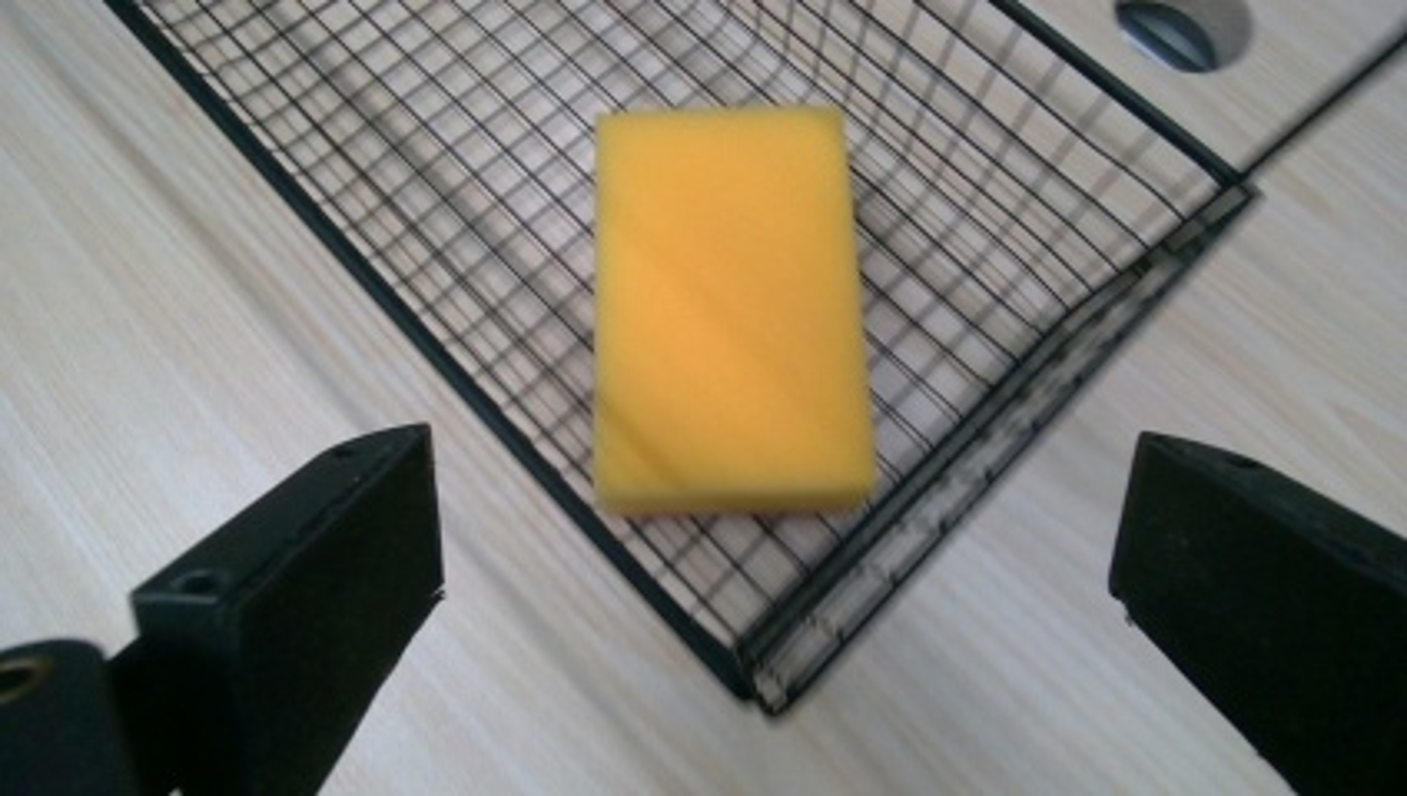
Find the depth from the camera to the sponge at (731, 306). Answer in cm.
18.4cm

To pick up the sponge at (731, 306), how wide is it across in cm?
6.7cm

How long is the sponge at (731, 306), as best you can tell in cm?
10.9cm

